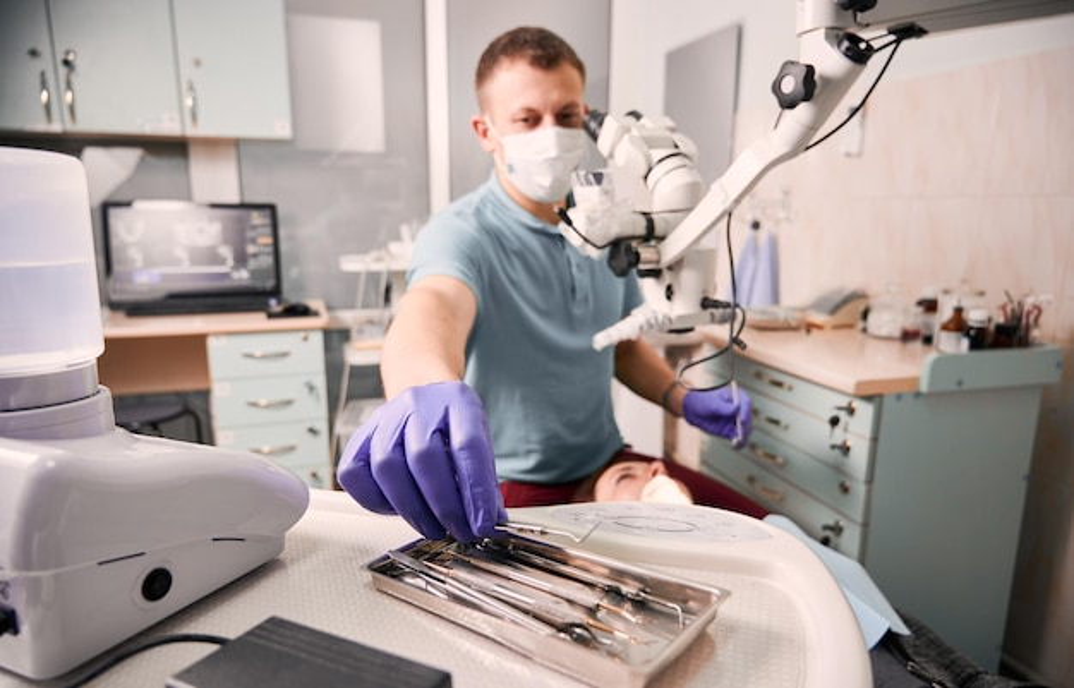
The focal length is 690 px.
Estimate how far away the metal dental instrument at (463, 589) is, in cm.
51.3
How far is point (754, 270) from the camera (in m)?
2.523
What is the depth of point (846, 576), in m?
0.963
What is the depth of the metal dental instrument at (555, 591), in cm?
53.2
